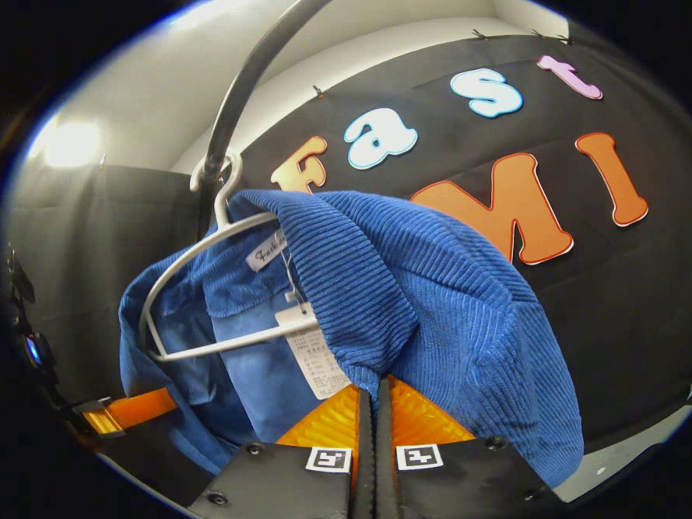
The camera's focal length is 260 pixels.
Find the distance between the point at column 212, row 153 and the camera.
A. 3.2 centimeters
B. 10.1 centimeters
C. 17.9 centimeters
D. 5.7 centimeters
C
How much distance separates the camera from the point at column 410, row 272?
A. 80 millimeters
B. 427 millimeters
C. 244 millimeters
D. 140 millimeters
D
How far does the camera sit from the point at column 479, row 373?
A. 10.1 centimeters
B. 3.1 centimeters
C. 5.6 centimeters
A
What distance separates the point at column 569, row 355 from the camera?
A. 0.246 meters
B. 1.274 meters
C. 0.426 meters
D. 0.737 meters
C
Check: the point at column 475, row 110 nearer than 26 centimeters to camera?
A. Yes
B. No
B
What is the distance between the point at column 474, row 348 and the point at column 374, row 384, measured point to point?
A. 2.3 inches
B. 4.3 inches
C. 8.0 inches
A
